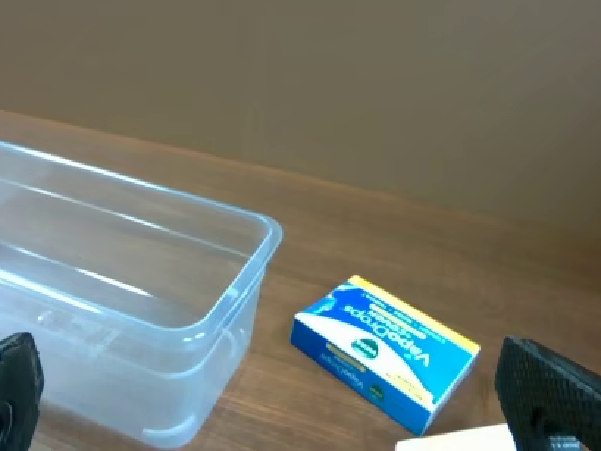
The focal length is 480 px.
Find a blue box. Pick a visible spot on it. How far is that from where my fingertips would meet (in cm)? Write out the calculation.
Where the fingertips would meet: pixel (281, 360), depth ≈ 9.5 cm
Blue box: pixel (385, 348), depth ≈ 33.1 cm
Ahead = object depth − fingertip depth = 33.1 − 9.5 = 23.6 cm
Right of the fingertips ≈ 7.2 cm
Down from the fingertips ≈ 7.9 cm
Distance = √(ahead² + right² + down²) = √(23.6² + 7.2² + 7.9²) = 25.9 cm
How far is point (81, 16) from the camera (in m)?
0.635
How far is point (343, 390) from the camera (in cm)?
32.8
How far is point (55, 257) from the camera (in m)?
0.414
